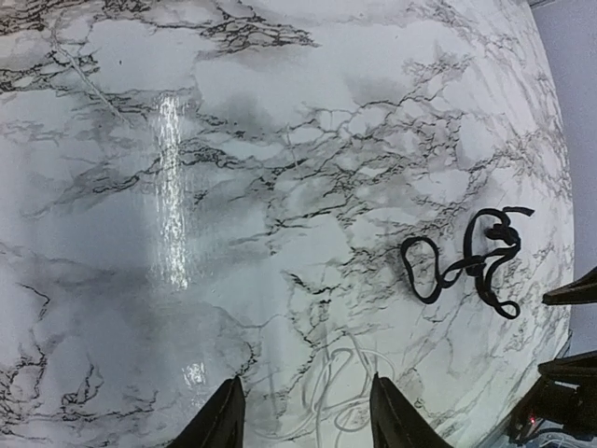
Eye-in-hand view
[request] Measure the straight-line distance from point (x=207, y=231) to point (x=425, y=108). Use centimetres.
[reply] 17.7 cm
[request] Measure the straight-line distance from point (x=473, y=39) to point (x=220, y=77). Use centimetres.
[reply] 28.4 cm
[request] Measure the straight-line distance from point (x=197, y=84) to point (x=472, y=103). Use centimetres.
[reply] 24.0 cm
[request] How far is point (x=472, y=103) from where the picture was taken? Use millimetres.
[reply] 246 mm
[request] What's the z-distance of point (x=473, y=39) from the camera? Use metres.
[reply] 0.261 m
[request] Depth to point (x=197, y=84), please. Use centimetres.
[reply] 13.3 cm
